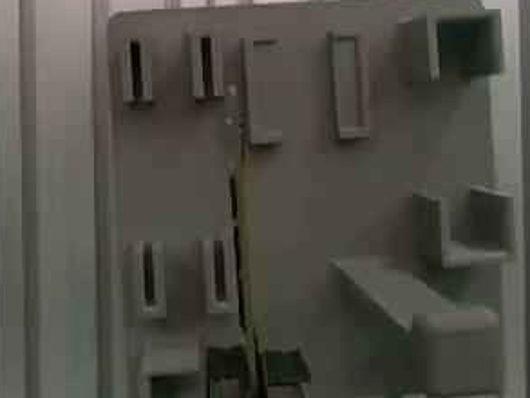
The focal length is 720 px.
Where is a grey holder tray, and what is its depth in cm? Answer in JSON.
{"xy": [380, 223], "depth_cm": 38.9}
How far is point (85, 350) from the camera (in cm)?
38.8
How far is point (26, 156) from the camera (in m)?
0.39
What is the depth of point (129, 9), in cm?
39.3
